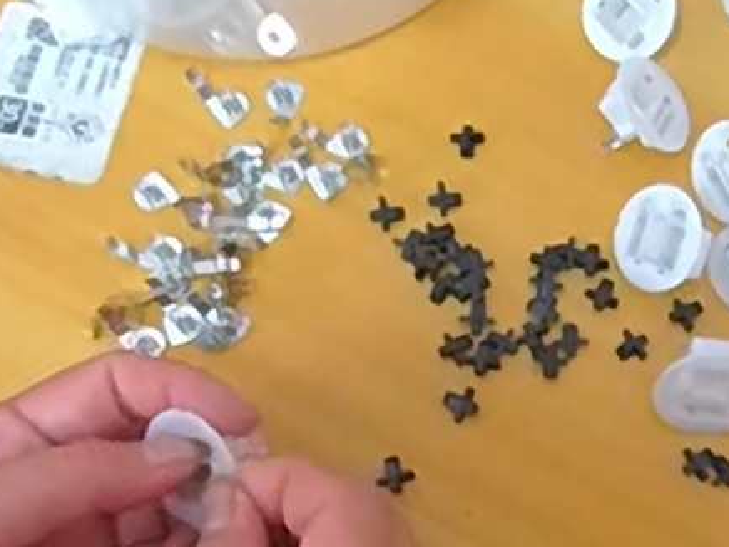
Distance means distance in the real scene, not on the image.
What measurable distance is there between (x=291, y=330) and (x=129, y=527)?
0.07 metres

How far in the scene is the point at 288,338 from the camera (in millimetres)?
369

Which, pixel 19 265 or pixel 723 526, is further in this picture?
pixel 19 265

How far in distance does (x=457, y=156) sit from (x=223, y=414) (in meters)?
0.12

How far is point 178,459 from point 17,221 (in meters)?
0.12

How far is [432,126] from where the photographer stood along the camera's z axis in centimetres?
38.6

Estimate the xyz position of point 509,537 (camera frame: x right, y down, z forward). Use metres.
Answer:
(0.043, 0.080, 0.342)

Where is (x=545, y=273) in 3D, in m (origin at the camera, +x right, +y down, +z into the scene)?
(0.058, 0.000, 0.362)

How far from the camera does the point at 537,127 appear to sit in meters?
0.38

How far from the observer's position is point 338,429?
35.5 cm

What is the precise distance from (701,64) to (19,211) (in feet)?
0.75

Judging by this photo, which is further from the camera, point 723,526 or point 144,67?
point 144,67

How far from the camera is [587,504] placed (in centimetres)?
34.2

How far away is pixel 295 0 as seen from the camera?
402 millimetres

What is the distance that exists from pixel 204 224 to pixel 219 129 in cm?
3.3

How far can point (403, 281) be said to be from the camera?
1.212 ft

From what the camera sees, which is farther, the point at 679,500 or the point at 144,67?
the point at 144,67

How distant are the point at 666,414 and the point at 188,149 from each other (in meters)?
0.18

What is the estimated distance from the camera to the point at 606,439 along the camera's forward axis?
1.134 ft

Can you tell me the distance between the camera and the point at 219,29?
0.40 metres

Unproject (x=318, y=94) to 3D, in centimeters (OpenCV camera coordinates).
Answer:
(-1.3, -5.9, 39.5)
